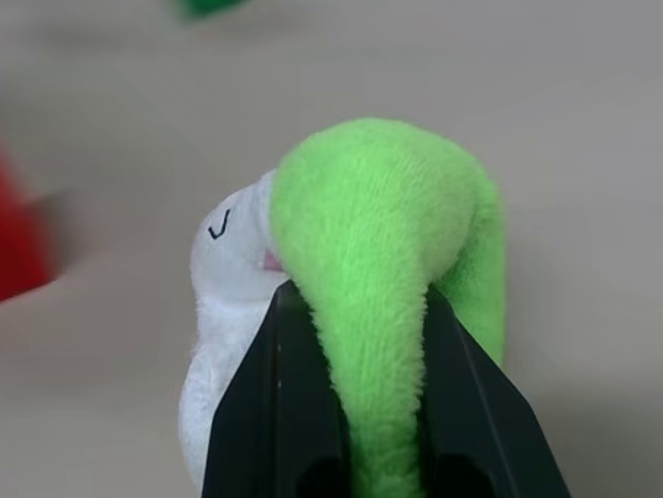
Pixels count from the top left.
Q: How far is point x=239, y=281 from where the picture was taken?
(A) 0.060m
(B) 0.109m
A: (B) 0.109m
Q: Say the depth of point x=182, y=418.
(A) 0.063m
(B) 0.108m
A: (B) 0.108m
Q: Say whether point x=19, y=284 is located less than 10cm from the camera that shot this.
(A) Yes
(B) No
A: (B) No
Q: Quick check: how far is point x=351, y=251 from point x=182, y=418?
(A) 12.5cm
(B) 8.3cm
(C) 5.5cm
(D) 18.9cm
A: (C) 5.5cm
